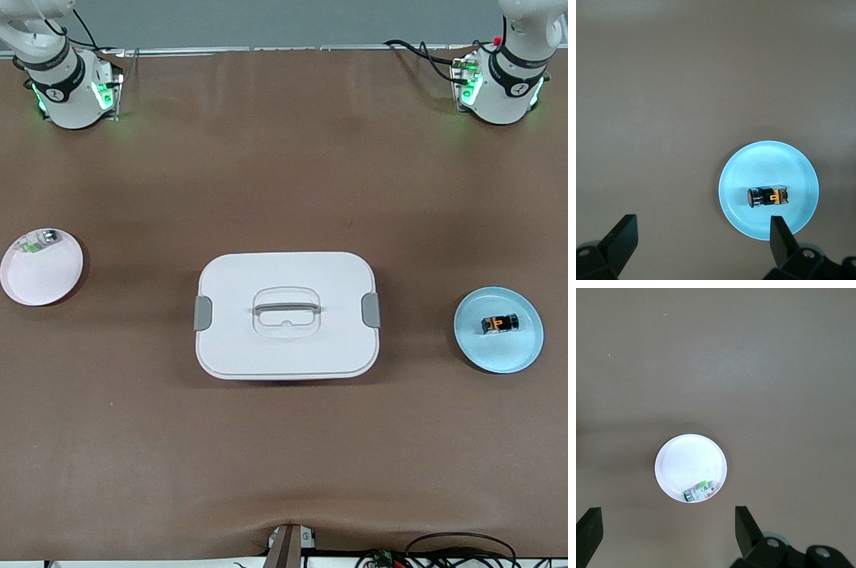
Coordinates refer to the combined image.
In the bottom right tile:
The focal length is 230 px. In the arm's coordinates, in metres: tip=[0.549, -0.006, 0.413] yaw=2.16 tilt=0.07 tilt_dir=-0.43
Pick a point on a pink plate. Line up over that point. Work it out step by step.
Pink plate: pixel (688, 459)
Spot straight below the gripper: (687, 427)
Gap right in the image: about 0.001 m
Gap up in the image: about -0.085 m
Image right, in the arm's axes = (cos(yaw), sin(yaw)) = (cos(2.16), sin(2.16)) = (-0.556, 0.831)
Image up, in the arm's axes = (-sin(yaw), cos(yaw)) = (-0.831, -0.556)
Move = gap right * image right + gap up * image up = 0.001 * (-0.556, 0.831) + (-0.085) * (-0.831, -0.556) = (0.070, 0.048) m
New position = tip + move = (0.549, -0.006) + (0.070, 0.048) = (0.619, 0.042) m
Distance to move = sqrt(0.070^2 + 0.048^2) = 0.085 m
Lined up before the move (within 0.02 m)? 0.085 >= 0.02, so no
